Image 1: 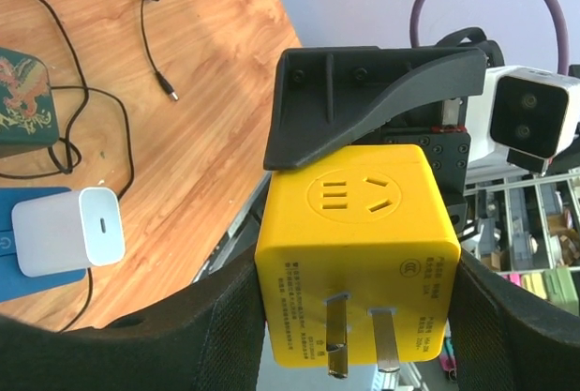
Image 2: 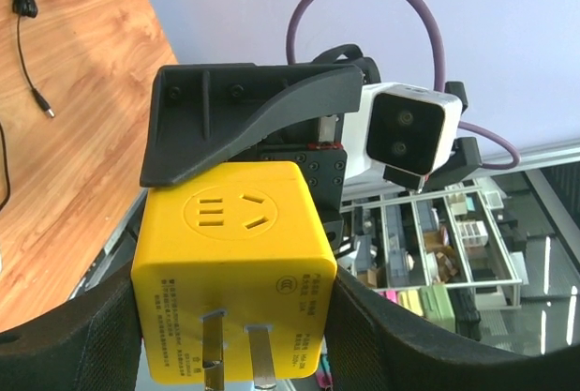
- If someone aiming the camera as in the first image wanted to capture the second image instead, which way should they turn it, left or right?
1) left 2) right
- 2
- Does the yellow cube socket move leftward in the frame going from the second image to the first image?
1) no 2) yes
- 1
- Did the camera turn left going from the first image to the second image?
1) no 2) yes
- 1
